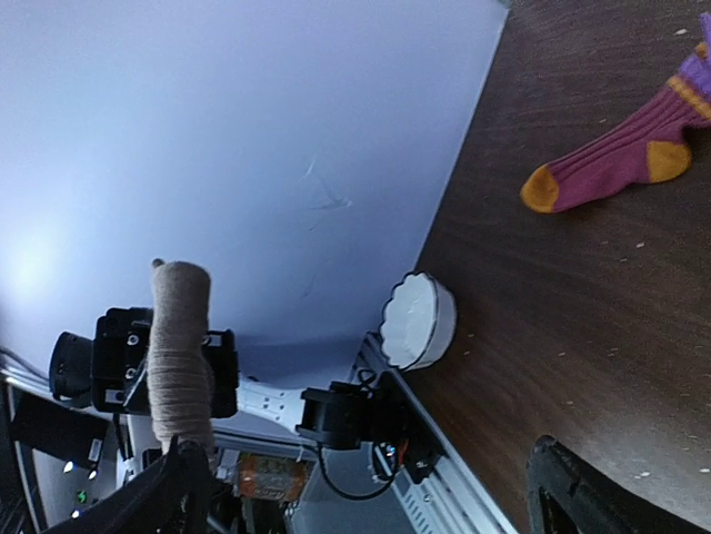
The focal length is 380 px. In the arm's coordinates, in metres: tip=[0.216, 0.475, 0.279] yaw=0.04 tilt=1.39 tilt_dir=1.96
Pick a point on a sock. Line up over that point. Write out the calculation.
Sock: at (646, 150)
Where the gripper would land: (685, 450)
Offset right in the picture ≈ 0.104 m (measured in the arm's xy plane; from this camera angle, the point appears left of the landing spot)
Offset up in the picture ≈ 0.236 m
Picture right, in the arm's axes = (cos(yaw), sin(yaw)) = (cos(0.04), sin(0.04)) = (0.999, 0.040)
Picture up, in the arm's axes = (-sin(yaw), cos(yaw)) = (-0.040, 0.999)
Move = offset right · picture right + offset up · picture up = 0.104 · (0.999, 0.040) + 0.236 · (-0.040, 0.999) = (0.094, 0.240) m
New position = tip + move = (0.216, 0.475) + (0.094, 0.240) = (0.310, 0.715) m
Distance to move = √(0.094² + 0.240²) = 0.258 m
Lined up already (within 0.02 m)? 0.258 ≥ 0.02, so no
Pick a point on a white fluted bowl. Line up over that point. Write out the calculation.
White fluted bowl: at (420, 312)
Where the gripper would land: (685, 450)
Offset right in the picture ≈ -0.237 m
Offset up in the picture ≈ 0.279 m
Picture right, in the arm's axes = (cos(yaw), sin(yaw)) = (cos(0.04), sin(0.04)) = (0.999, 0.040)
Picture up, in the arm's axes = (-sin(yaw), cos(yaw)) = (-0.040, 0.999)
Move = offset right · picture right + offset up · picture up = -0.237 · (0.999, 0.040) + 0.279 · (-0.040, 0.999) = (-0.248, 0.269) m
New position = tip + move = (0.216, 0.475) + (-0.248, 0.269) = (-0.032, 0.744) m
Distance to move = √((-0.248)² + 0.269²) = 0.366 m
Lined up already (within 0.02 m)? 0.366 ≥ 0.02, so no
